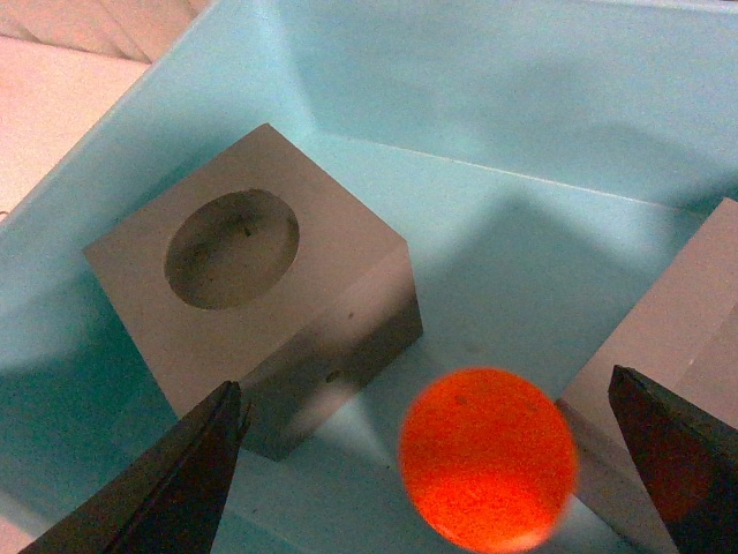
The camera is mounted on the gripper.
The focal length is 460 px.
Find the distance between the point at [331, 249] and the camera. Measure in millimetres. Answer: around 161mm
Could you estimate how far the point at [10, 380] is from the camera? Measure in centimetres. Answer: around 16.7cm
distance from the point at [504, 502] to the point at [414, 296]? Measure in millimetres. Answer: around 93mm
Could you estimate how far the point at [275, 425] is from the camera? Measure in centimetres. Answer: around 17.4cm
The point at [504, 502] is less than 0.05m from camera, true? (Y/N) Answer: N
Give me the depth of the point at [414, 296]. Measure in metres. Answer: around 0.189m
